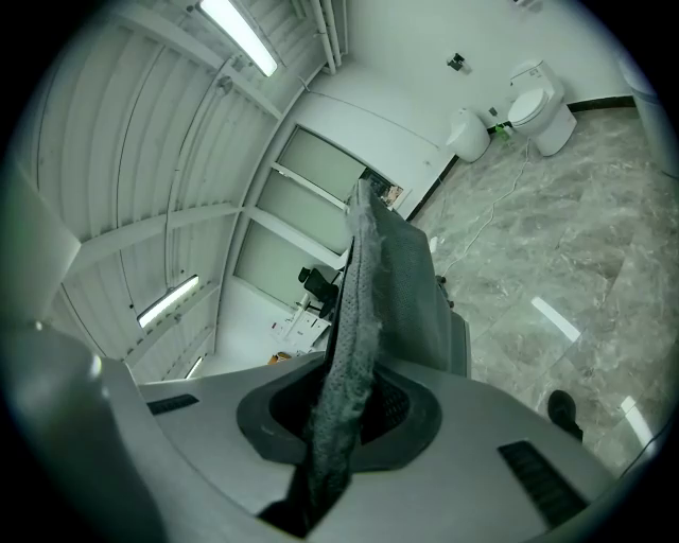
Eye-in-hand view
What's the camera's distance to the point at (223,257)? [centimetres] 286.5 centimetres.
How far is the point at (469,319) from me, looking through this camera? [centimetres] 88.1 centimetres.
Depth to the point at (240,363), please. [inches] 181.3 inches.
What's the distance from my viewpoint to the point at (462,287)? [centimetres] 106.0 centimetres.
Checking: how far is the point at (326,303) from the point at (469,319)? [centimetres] 233.0 centimetres.
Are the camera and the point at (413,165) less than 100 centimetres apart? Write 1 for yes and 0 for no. 0
